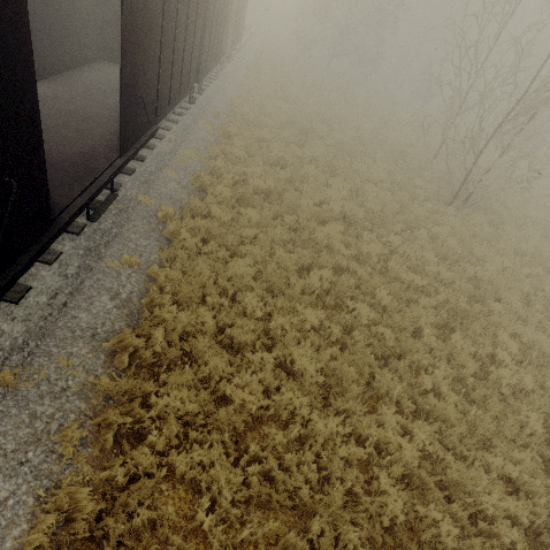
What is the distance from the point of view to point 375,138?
20.5 metres

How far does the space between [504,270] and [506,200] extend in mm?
6953

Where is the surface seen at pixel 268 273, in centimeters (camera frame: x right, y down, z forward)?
(-16, -2, 786)

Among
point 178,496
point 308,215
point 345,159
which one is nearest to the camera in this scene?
point 178,496

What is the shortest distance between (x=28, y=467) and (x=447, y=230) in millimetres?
12703

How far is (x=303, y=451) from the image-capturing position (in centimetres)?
529

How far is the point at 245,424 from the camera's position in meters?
5.46

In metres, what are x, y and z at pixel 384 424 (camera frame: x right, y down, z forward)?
(1.77, 2.44, 6.04)

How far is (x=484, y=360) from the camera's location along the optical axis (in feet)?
26.7

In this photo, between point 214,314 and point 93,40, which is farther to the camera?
point 93,40

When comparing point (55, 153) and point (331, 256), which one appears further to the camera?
point (331, 256)

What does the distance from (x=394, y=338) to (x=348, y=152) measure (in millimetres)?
12141

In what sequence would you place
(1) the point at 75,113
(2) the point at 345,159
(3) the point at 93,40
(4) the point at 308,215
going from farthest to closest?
1. (2) the point at 345,159
2. (3) the point at 93,40
3. (4) the point at 308,215
4. (1) the point at 75,113

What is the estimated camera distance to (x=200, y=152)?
12.5 meters

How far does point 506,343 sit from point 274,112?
16056mm

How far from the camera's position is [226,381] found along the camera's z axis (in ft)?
18.7

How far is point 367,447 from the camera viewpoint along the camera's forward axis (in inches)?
207

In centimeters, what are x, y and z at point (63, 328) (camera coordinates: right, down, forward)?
(-321, 81, 532)

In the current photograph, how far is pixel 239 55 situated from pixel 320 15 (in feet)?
29.9

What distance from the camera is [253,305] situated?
22.5ft

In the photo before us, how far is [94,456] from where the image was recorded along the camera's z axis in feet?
14.2

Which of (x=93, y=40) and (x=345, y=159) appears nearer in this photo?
(x=93, y=40)

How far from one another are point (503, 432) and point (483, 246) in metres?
8.23
